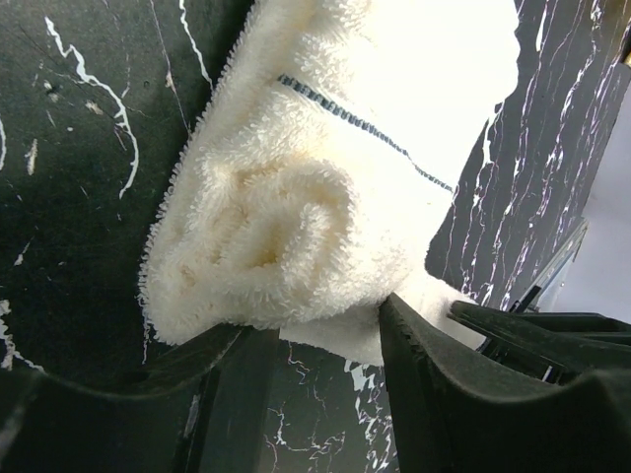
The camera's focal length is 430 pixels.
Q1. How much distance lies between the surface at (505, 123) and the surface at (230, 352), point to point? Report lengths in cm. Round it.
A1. It comes to 25 centimetres.

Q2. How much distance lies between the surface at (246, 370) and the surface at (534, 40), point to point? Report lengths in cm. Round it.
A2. It comes to 27 centimetres.

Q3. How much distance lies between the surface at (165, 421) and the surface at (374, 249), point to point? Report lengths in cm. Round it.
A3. It comes to 7 centimetres.

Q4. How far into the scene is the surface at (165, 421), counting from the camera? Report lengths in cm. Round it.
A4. It's about 5 centimetres away.

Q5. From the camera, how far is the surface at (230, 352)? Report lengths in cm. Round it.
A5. 9 centimetres.

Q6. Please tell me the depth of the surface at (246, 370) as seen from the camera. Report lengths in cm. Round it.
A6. It's about 9 centimetres away.

